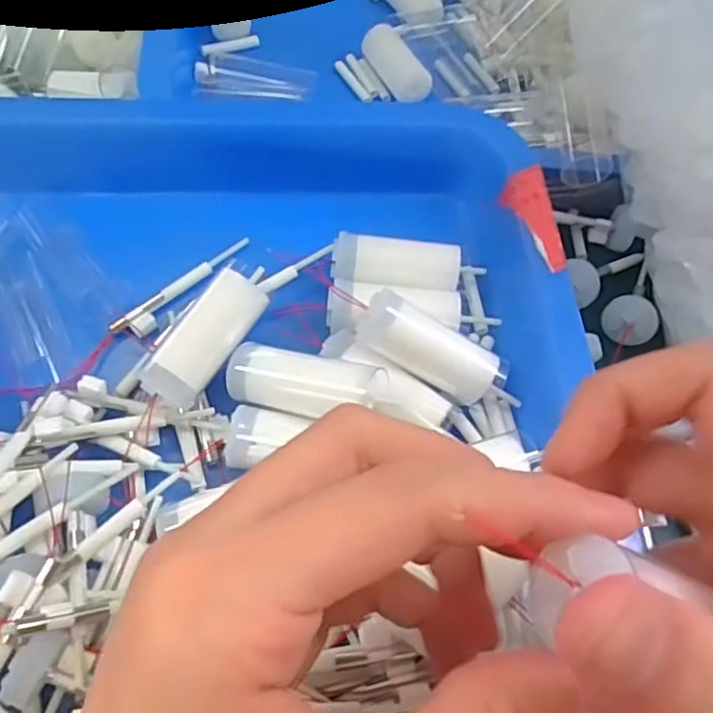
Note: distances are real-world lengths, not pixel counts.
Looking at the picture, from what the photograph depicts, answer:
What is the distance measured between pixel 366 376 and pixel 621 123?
0.165 m

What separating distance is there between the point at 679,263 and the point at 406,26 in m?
0.212

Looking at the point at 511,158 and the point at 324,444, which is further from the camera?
the point at 511,158

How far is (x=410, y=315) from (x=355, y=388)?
1.36 inches

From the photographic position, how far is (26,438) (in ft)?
0.661

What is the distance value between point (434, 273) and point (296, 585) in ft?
0.545

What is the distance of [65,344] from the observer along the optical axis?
233 mm

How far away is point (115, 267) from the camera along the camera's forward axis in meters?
0.248

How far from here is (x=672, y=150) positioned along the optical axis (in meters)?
0.250

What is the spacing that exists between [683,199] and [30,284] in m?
0.246

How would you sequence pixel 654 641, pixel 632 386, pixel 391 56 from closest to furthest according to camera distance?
pixel 654 641
pixel 632 386
pixel 391 56

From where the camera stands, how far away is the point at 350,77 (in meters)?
0.332

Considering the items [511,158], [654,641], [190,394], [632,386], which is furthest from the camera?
[511,158]

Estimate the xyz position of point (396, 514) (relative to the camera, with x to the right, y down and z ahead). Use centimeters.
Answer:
(0.6, 2.6, 10.5)

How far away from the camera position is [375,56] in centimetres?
33.3

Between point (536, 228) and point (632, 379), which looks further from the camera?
point (536, 228)

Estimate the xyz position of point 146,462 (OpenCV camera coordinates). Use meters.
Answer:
(-0.068, 0.034, 0.210)

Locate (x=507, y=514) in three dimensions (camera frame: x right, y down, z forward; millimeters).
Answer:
(25, 26, 108)

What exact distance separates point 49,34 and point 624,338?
31.1 centimetres

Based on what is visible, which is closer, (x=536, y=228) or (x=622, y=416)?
(x=622, y=416)

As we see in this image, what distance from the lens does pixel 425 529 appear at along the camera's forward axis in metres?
0.105

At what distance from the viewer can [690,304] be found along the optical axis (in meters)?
0.246

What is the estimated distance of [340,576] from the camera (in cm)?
10.2
